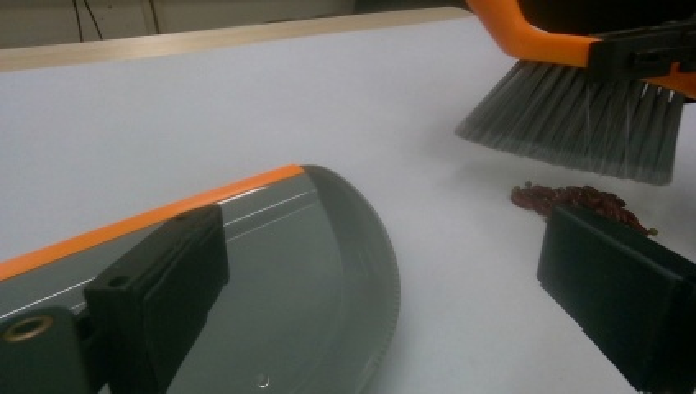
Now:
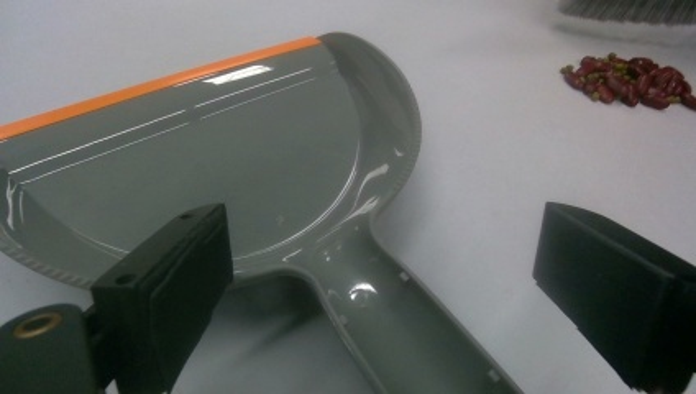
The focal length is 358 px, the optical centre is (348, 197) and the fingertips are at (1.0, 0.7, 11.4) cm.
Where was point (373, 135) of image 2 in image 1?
[354, 276]
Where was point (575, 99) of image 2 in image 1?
[530, 219]
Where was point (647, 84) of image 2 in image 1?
[593, 206]
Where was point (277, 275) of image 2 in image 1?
out of view
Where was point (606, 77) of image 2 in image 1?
[556, 201]
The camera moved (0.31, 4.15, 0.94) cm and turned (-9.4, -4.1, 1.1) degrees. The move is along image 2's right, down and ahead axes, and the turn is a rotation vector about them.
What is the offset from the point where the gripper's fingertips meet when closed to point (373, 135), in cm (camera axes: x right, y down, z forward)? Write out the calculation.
Match in image 1: (354, 276)
Lens distortion: small
Corrected for the turn = (354, 276) rotated by (9.4, 4.1, -1.1) degrees = (380, 216)
Shift in y = 216 - 135 = 81 px
Pixels from centre = 216 - 197 = 19 px
Depth = (focal length * move down - pixels from centre * move ahead) / shift = (358 * 4.15 - 19 * 0.94) / 81 = (1485.7 - 17.86) / 81 = 1467.84 / 81 = 18.1 cm
Right of the camera = (x - centre x) * depth / focal length = (373 - 348) * 18.1 / 358 = 1.3 cm
Down from the camera = (y - centre y) * depth / focal length = (135 - 197) * 18.1 / 358 = -3.1 cm
From the fingertips = (right, down, depth) - fingertips = (1.3, -3.1, 18.1) - (1.0, 0.7, 11.4) = (0.3, -3.8, 6.7) cm
Would closing now pinch that exact spot? no
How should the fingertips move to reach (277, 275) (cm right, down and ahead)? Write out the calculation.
Match in image 1: out of view, so can't triangulate
Depth by eye ≈ 13.5 cm
Right of the camera = (x - centre x) * depth / focal length = (277 - 348) * 13.5 / 358 = -2.7 cm
Down from the camera = (y - centre y) * depth / focal length = (275 - 197) * 13.5 / 358 = 2.9 cm
From the fingertips = (right, down, depth) - fingertips = (-2.7, 2.9, 13.5) - (1.0, 0.7, 11.4) = (-3.7, 2.2, 2.1) cm
Would closing now pinch that exact spot? no
